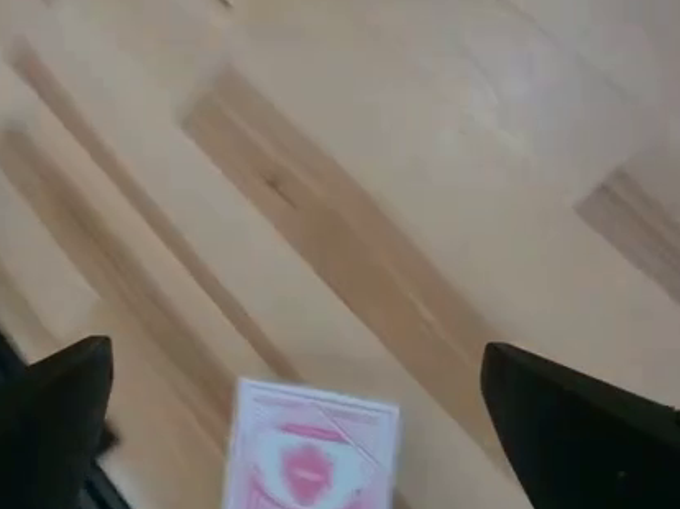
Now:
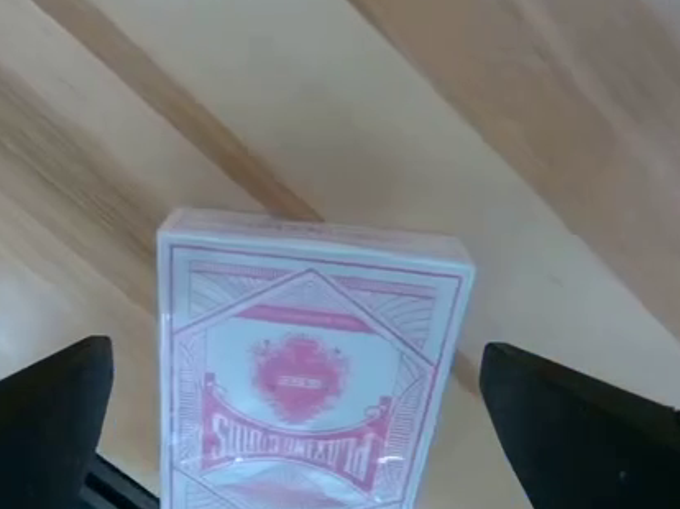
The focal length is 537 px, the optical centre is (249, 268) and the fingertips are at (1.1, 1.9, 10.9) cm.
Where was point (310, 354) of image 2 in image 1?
[313, 456]
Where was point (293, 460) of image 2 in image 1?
out of view
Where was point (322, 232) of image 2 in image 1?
[318, 386]
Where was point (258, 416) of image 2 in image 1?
[282, 497]
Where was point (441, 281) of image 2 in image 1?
[381, 414]
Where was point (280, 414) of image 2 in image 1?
[294, 497]
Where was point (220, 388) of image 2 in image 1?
[261, 475]
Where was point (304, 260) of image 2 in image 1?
[310, 398]
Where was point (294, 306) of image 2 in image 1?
[305, 424]
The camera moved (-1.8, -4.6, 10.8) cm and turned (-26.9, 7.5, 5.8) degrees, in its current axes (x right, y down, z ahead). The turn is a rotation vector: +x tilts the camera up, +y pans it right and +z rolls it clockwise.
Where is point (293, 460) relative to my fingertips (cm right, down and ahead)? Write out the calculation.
Match in image 1: out of view, so can't triangulate
Depth ≈ 13.0 cm
Right of the camera = (x − centre x) × depth / focal length = (293 − 249) × 13.0 / 537 = 1.1 cm
Down from the camera = (y − centre y) × depth / focal length = (460 − 268) × 13.0 / 537 = 4.6 cm
From the fingertips = (right, down, depth) − fingertips = (1.1, 4.6, 13.0) − (1.1, 1.9, 10.9) = (0.0, 2.7, 2.1) cm
Would closing now pinch that exact spot? no
